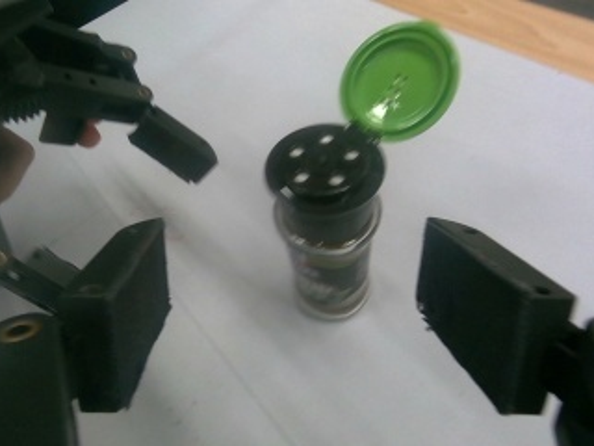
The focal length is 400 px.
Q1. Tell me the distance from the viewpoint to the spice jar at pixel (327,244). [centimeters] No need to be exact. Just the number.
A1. 15

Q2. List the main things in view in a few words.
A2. Spice jar, black gripper parts, fingertips

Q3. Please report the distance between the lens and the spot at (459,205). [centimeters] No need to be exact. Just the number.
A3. 25

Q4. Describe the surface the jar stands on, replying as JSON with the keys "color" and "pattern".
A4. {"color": "white", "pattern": "plain"}

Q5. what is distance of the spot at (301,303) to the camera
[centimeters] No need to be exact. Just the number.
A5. 22

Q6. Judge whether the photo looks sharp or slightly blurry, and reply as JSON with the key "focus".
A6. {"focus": "slightly blurry"}

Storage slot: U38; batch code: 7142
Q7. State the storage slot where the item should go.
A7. The item should go in storage slot U38.

